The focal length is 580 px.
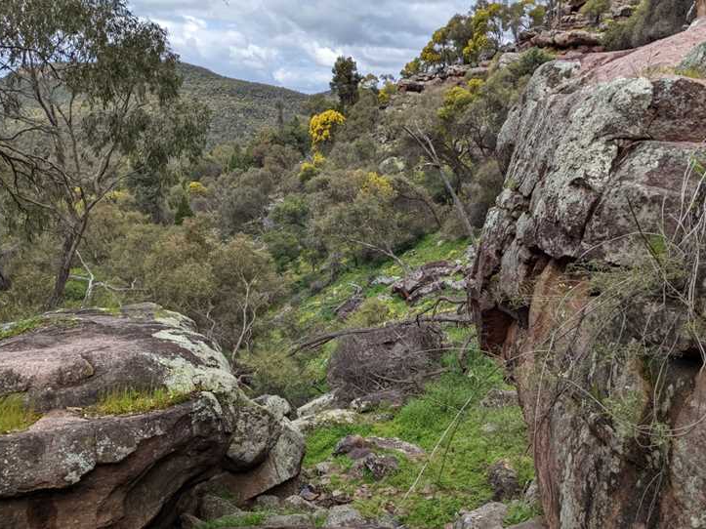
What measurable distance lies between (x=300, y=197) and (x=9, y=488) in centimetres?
3308

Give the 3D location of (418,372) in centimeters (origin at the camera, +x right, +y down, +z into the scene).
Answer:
(142, 234, 1257)

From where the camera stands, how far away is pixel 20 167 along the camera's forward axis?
14.2 meters

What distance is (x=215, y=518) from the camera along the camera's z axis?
750 centimetres

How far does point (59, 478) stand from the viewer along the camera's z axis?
16.8 feet

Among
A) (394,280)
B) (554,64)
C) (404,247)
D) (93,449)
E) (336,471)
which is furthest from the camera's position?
(404,247)

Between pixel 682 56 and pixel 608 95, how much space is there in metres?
0.95

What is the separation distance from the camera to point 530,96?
7.25m

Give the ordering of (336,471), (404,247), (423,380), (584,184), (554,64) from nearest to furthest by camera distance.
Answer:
(584,184) → (554,64) → (336,471) → (423,380) → (404,247)

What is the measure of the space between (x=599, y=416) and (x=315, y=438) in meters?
8.48

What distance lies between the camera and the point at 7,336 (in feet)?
24.7

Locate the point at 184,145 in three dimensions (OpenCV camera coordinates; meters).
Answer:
(-5.00, -3.52, 17.30)

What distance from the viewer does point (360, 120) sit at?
4971 centimetres

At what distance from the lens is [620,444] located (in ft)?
10.4

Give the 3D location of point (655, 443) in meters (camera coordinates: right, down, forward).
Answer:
(1.52, 0.90, 2.89)

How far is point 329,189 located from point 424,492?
23462 mm

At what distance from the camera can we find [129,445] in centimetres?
550

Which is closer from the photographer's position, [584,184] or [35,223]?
[584,184]

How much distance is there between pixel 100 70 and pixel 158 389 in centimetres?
1202

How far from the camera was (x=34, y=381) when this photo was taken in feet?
19.6

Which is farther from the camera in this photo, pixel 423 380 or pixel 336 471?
pixel 423 380

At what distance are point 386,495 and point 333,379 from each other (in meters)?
5.80

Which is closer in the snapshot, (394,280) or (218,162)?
(394,280)
